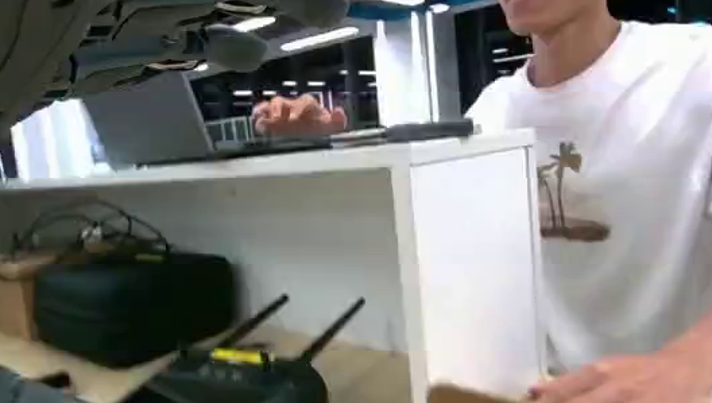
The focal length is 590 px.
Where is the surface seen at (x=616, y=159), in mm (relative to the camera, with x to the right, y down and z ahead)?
(329, -52, 755)

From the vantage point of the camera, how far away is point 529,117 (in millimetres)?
821

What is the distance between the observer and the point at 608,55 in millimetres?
760

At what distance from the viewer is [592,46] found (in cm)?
76.3

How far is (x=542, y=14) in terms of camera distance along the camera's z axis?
73.4 cm

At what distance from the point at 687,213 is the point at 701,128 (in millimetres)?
103

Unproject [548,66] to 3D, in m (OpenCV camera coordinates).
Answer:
(0.255, -0.179, 0.796)

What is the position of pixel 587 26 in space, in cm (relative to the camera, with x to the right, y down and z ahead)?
(28.9, -21.9, 75.2)

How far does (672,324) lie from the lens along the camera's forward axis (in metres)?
0.75

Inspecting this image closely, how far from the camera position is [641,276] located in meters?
0.76

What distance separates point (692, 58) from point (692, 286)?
278 millimetres

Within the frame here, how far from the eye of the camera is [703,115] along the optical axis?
0.71 meters

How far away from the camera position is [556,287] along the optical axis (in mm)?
816

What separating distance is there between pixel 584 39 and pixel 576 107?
84mm

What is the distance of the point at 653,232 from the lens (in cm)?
74.4
